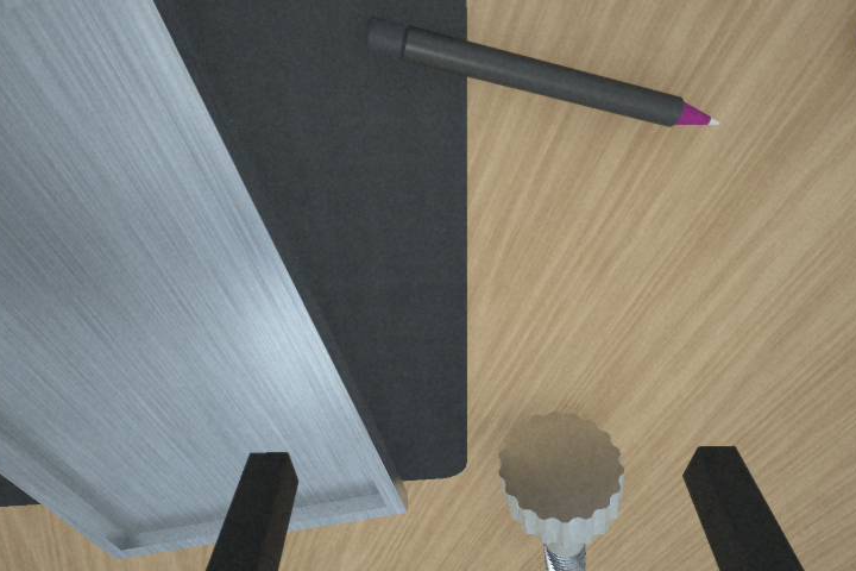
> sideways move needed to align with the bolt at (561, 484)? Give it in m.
right 0.033
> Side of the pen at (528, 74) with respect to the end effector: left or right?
right
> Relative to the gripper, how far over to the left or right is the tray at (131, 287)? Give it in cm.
left 10.9
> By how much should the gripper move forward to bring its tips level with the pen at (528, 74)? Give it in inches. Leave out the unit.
2.6
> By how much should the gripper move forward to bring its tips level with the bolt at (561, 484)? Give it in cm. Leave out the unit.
3.8
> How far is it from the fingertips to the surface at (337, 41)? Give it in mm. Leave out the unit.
106
